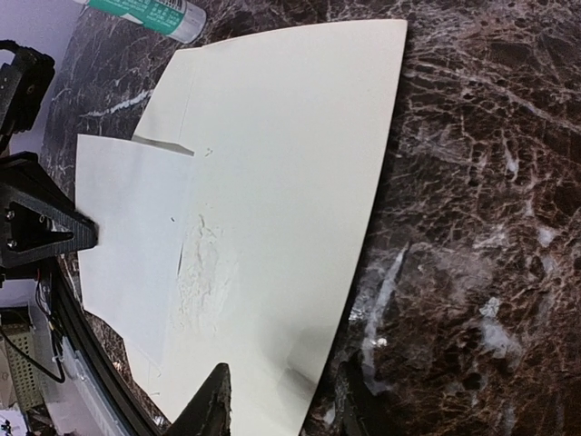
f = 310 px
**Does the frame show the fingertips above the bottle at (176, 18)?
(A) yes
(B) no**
(B)

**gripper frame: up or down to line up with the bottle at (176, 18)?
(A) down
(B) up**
(B)

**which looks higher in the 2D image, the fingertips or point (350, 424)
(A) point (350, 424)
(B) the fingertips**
(B)

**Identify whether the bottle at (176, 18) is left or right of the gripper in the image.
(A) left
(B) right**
(A)

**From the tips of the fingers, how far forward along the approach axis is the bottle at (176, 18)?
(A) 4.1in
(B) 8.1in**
(A)

